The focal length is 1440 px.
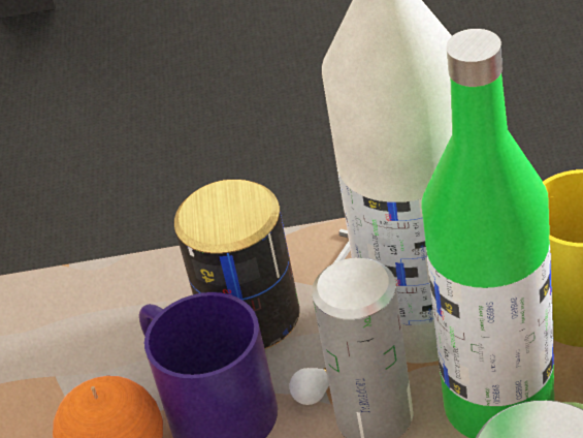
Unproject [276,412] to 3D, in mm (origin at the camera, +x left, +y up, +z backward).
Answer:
(11, -134, -1000)

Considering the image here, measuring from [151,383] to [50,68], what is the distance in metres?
1.965

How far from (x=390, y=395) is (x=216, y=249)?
0.155 m

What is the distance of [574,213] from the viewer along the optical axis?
102.1 centimetres

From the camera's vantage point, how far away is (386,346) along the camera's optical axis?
908mm

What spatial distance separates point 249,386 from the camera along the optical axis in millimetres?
952

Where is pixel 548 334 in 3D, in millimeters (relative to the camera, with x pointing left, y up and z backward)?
(-164, -73, -914)

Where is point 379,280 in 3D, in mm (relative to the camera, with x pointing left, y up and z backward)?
(-55, -38, -898)

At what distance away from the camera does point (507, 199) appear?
2.709ft

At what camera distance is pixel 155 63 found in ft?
9.470

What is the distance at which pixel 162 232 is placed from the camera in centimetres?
251.3

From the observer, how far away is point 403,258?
95.1cm

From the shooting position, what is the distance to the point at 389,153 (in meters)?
0.890

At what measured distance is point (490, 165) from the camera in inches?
32.18
